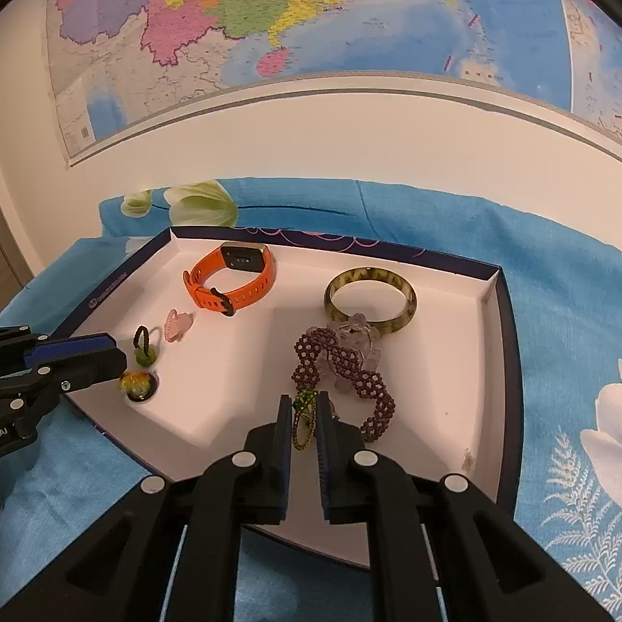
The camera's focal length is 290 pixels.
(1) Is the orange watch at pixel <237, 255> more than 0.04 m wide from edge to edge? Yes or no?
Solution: Yes
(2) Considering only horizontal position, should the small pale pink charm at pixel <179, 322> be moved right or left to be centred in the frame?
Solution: right
